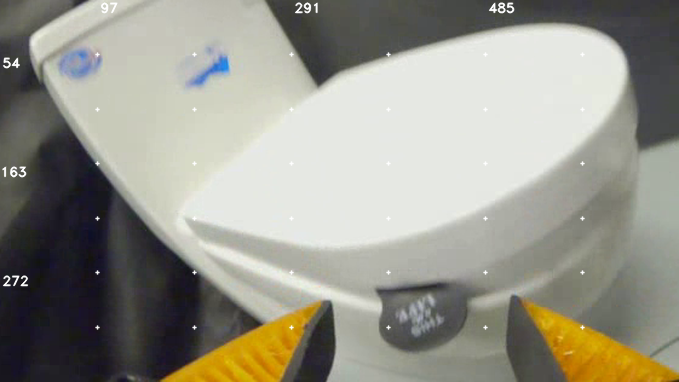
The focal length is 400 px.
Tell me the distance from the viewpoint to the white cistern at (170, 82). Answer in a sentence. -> Along the camera's viewing axis, the white cistern at (170, 82) is 443 mm out.
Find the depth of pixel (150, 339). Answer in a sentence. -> Looking through the camera, pixel (150, 339) is about 586 mm away.
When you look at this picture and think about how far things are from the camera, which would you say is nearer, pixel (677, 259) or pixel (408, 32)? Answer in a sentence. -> Of pixel (677, 259) and pixel (408, 32), nearest the camera position is pixel (677, 259).
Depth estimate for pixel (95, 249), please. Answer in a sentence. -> Pixel (95, 249) sits 554 mm from the camera.
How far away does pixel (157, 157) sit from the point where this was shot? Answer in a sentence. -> In camera coordinates, pixel (157, 157) has a depth of 438 mm.
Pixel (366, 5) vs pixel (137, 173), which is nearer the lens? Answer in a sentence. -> Measured from the camera, the closer of pixel (366, 5) and pixel (137, 173) is pixel (137, 173).
